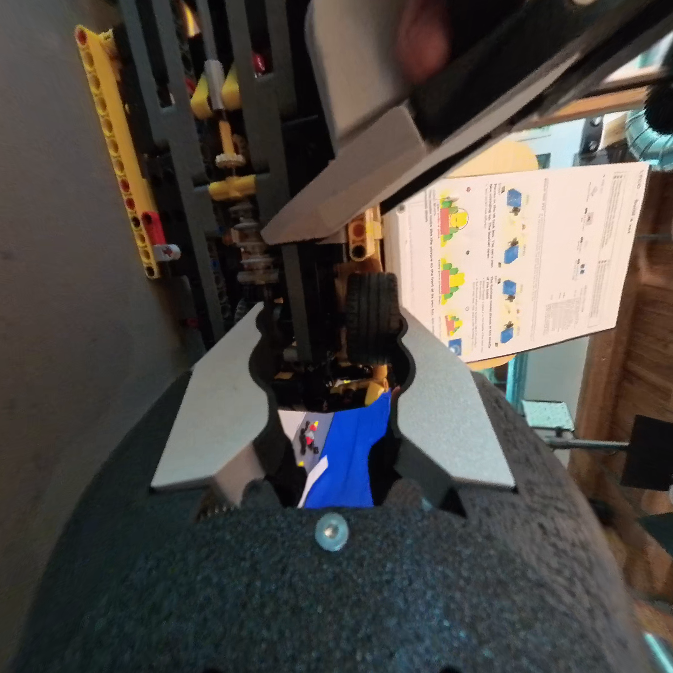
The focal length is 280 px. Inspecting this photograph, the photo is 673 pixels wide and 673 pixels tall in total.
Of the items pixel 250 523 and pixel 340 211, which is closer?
pixel 250 523

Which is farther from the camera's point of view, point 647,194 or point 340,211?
point 647,194

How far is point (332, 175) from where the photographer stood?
0.090 metres

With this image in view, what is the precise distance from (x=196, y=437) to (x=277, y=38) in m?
0.128

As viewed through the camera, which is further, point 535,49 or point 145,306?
point 145,306

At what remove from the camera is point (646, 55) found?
210.0 cm

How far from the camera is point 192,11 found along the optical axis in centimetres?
11.4

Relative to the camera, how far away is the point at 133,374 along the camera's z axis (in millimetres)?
140

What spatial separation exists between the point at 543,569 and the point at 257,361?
8.6 centimetres

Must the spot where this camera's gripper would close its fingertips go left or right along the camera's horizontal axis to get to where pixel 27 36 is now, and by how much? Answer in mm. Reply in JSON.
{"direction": "left", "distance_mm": 114}

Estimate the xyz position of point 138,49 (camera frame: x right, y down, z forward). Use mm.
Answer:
(-78, -113, 111)

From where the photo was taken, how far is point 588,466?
399.4cm

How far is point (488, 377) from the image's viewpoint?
468.9 centimetres

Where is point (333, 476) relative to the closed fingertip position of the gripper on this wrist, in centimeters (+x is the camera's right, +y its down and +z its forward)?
(-0.3, 20.7, 23.5)

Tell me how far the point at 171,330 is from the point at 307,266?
0.098 meters

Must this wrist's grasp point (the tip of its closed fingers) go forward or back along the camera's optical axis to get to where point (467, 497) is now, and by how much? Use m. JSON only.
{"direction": "back", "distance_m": 0.094}

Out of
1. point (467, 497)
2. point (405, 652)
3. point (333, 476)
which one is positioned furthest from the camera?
point (333, 476)

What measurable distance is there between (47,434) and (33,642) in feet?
0.300

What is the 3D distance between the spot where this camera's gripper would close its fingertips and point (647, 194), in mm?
4416

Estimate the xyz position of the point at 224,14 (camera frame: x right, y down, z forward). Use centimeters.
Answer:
(-4.1, -11.8, 10.3)

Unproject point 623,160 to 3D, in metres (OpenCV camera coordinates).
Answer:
(2.922, -1.797, 2.875)

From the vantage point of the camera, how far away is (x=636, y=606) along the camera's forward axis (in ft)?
10.093

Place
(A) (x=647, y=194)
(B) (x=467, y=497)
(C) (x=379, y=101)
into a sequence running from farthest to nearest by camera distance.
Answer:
(A) (x=647, y=194) → (C) (x=379, y=101) → (B) (x=467, y=497)

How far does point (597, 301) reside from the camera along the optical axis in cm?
51.6

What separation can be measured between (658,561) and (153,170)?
498.7 centimetres

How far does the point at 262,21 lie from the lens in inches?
3.76

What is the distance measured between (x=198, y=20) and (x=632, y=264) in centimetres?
452.5
